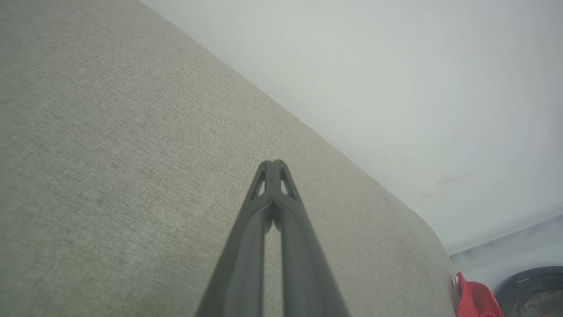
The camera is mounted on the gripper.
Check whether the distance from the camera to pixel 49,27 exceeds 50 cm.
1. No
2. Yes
1
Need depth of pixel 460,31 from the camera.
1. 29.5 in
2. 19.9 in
2
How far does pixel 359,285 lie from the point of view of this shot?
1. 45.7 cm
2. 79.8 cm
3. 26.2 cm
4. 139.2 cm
3
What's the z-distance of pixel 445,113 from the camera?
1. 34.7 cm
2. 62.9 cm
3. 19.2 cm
2
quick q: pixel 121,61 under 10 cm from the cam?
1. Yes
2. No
2
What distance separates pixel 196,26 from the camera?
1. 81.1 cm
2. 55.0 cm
2
